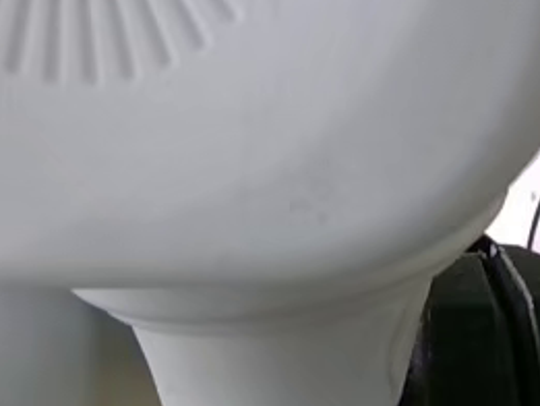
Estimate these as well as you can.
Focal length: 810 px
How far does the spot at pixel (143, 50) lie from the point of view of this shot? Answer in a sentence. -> The estimated depth of the spot at pixel (143, 50) from the camera is 0.054 meters.
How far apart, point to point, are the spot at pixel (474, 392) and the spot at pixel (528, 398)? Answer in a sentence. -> Measured in 3D, the distance from the spot at pixel (474, 392) to the spot at pixel (528, 398) is 0.005 meters.
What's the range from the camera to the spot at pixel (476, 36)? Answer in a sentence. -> In this image, the depth of the spot at pixel (476, 36) is roughly 0.050 meters.
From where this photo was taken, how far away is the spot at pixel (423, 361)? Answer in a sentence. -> The depth of the spot at pixel (423, 361) is 0.066 meters.
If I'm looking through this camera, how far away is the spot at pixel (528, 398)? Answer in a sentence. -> The image puts the spot at pixel (528, 398) at a depth of 0.063 meters.
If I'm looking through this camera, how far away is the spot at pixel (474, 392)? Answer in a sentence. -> Along the camera's viewing axis, the spot at pixel (474, 392) is 0.063 meters out.
